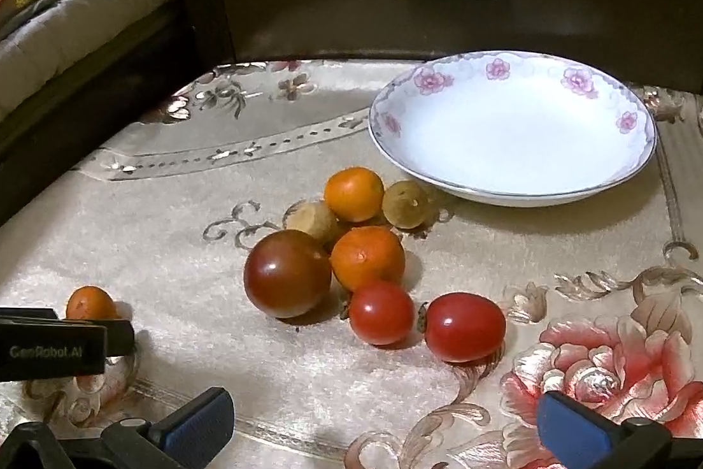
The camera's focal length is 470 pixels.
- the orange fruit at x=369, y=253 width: 3.4 centimetres
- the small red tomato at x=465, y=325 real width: 3.3 centimetres
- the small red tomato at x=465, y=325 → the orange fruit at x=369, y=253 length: 5.7 centimetres
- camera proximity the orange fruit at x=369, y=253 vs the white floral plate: The orange fruit
